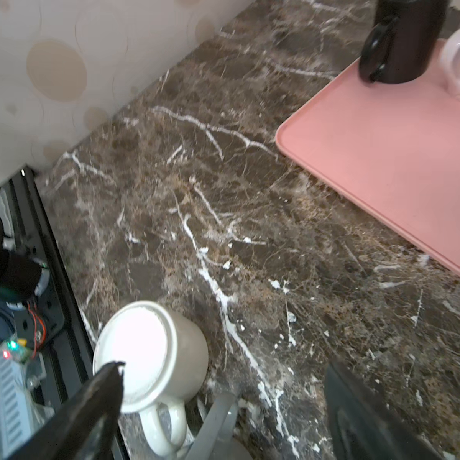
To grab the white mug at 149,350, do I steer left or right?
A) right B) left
B
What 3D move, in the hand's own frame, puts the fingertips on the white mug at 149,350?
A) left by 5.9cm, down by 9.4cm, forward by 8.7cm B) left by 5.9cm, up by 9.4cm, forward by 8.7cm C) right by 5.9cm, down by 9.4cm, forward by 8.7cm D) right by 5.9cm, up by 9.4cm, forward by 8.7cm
A
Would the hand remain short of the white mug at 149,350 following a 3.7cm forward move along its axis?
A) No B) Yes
B
